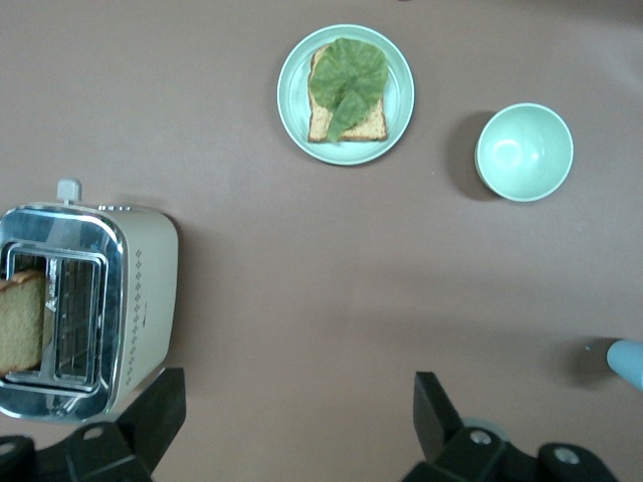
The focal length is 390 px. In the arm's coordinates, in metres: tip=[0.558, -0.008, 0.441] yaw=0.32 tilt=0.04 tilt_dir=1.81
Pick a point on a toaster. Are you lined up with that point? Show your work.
Toaster: pixel (108, 258)
Spot straight below the gripper: (317, 272)
Error right in the picture ~ -0.229 m
Error up in the picture ~ 0.040 m
Picture right, in the arm's axes = (cos(yaw), sin(yaw)) = (cos(0.32), sin(0.32)) = (0.949, 0.315)
Picture up, in the arm's axes = (-sin(yaw), cos(yaw)) = (-0.315, 0.949)
Move = error right * picture right + error up * picture up = -0.229 * (0.949, 0.315) + 0.040 * (-0.315, 0.949) = (-0.230, -0.034) m
Target = tip + move = (0.558, -0.008) + (-0.230, -0.034) = (0.328, -0.042) m
Length of the move = sqrt((-0.230)**2 + (-0.034)**2) = 0.232 m
Lined up (within 0.02 m)? 0.232 >= 0.02, so no
